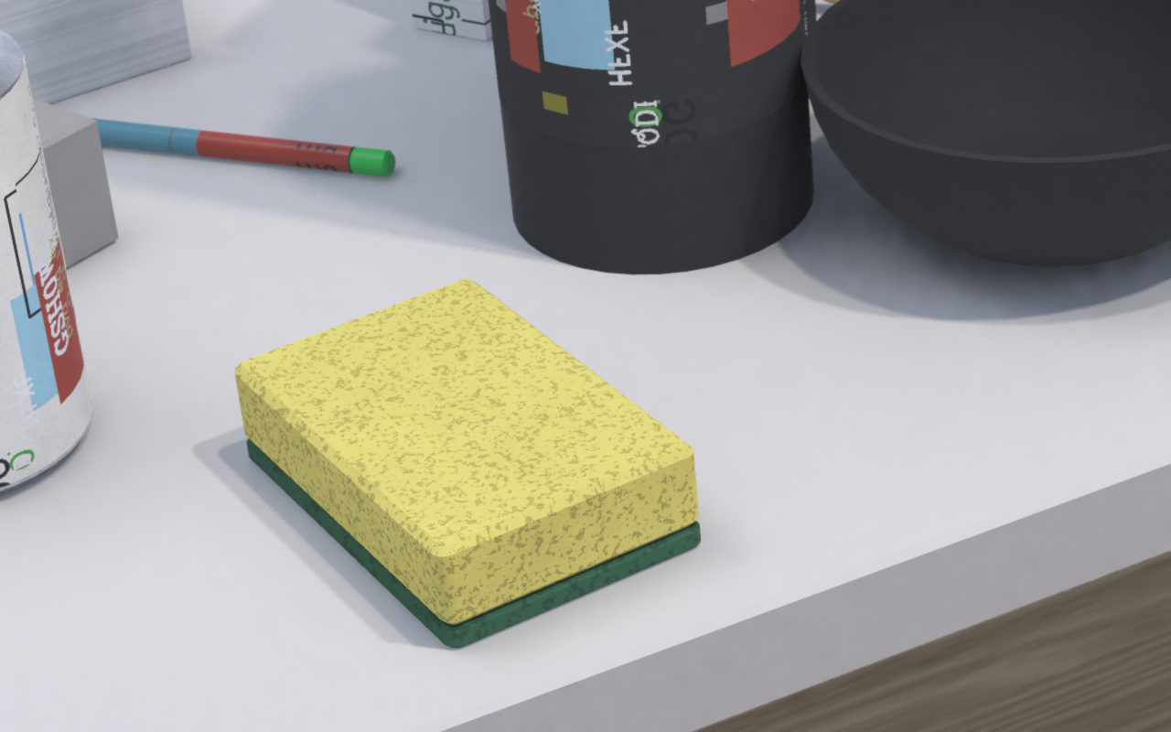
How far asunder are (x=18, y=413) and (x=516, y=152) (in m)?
0.169

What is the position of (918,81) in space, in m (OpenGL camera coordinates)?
(0.097, 0.083, -0.901)

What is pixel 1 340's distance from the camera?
0.771 meters

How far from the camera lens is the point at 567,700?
2.324 ft

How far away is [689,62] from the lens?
831 millimetres

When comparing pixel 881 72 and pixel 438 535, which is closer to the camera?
pixel 438 535

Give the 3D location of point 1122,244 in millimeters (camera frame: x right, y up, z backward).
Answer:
(142, 32, -817)

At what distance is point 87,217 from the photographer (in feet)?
2.936

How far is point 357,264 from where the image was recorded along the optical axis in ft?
2.897

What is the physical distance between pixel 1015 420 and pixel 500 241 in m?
0.177

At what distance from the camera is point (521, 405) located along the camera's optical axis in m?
0.754

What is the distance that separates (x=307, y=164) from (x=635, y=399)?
6.87 inches

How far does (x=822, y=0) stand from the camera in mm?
999

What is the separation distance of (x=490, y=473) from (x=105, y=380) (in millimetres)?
156

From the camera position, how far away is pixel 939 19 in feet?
2.968

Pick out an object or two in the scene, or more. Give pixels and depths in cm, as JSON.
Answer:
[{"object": "sponge", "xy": [467, 460], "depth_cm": 73.5}]

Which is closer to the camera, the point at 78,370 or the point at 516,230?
the point at 78,370

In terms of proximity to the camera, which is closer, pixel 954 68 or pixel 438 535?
pixel 438 535
